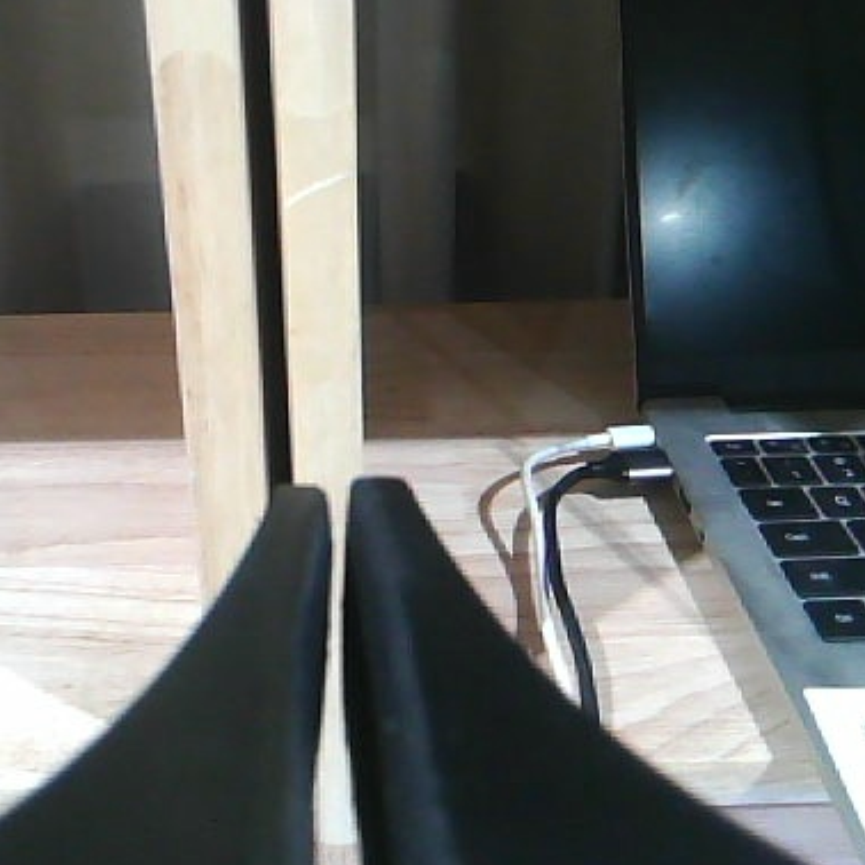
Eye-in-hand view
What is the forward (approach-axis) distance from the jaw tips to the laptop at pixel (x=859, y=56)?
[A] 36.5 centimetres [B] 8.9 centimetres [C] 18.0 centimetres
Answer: A
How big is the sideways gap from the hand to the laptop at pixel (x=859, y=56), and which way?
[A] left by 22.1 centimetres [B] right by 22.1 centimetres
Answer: B
